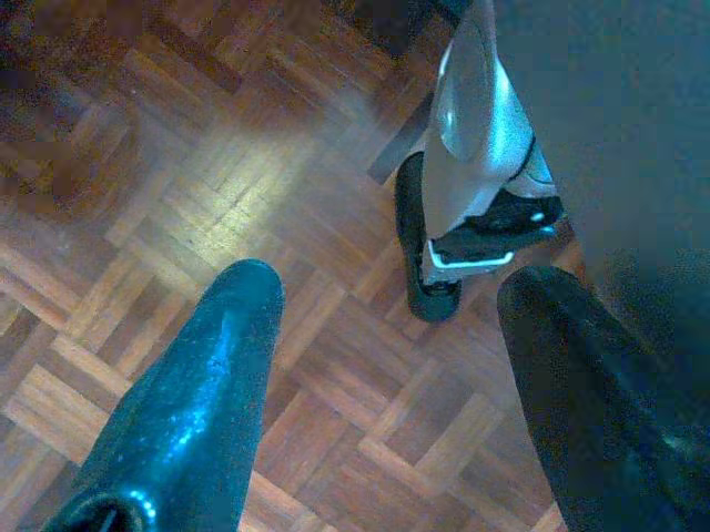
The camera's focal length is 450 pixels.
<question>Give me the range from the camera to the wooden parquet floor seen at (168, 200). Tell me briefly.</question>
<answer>Somewhere near 545 millimetres.</answer>
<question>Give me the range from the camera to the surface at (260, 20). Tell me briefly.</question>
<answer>Somewhere near 531 millimetres.</answer>
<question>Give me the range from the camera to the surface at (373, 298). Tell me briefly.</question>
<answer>Somewhere near 559 millimetres.</answer>
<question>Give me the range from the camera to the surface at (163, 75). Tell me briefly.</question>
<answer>Somewhere near 535 millimetres.</answer>
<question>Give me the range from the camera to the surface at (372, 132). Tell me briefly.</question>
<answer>Somewhere near 543 millimetres.</answer>
